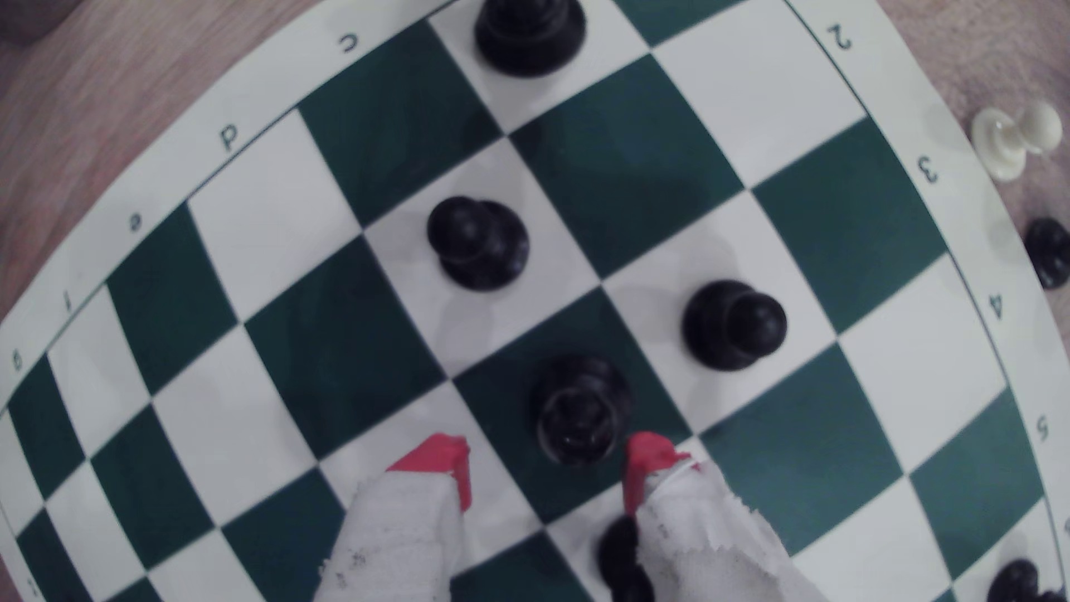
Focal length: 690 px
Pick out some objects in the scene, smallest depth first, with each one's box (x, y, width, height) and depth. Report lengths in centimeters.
black chess piece: [532, 356, 101, 110]; 10.9 cm
black chess piece: [682, 280, 105, 91]; 11.4 cm
black chess piece: [427, 196, 102, 96]; 11.7 cm
white chess pawn: [971, 101, 91, 81]; 12.8 cm
black chess piece: [1024, 218, 46, 71]; 12.8 cm
green white chess board: [0, 0, 1070, 602]; 14.4 cm

